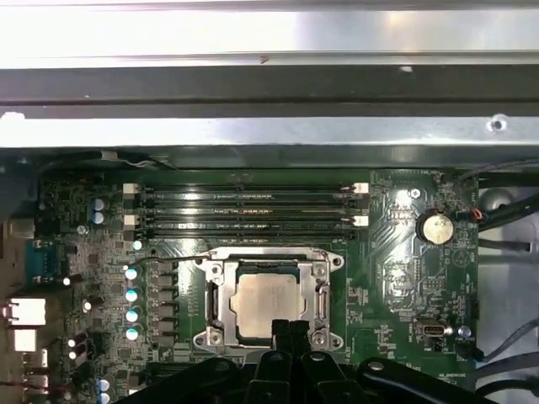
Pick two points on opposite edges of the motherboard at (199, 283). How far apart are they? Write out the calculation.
Physical span ≈ 30.2 cm
Edge pixels: (23, 289), (476, 274)
Span in the image = √((476 − 23)² + (289 − 274)²) = 453 px
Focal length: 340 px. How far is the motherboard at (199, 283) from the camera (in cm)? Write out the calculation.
Depth = focal length × physical span ÷ span in the image = 340 × 30.2 ÷ 453 = 22.7 cm
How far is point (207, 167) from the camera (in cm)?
22.5
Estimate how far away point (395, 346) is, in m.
0.228
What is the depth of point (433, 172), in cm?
22.0
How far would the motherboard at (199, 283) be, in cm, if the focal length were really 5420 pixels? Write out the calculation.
Depth = focal length × physical span ÷ span in the image = 5420 × 30.2 ÷ 453 = 361.3 cm
